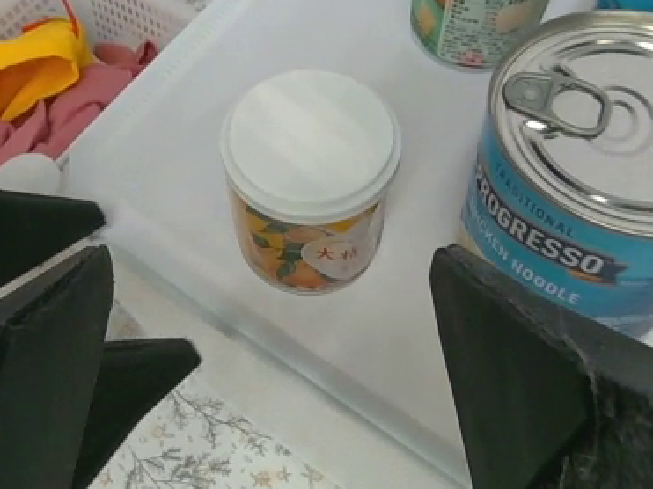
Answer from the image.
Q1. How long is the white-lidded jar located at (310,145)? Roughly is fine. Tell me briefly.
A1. 9 centimetres or so.

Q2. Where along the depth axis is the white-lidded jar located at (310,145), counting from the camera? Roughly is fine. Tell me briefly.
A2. Around 25 centimetres.

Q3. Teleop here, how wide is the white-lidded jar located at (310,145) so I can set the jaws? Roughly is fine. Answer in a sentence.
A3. That'd be about 6 centimetres.

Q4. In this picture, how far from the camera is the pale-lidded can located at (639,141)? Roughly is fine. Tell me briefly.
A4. Roughly 20 centimetres.

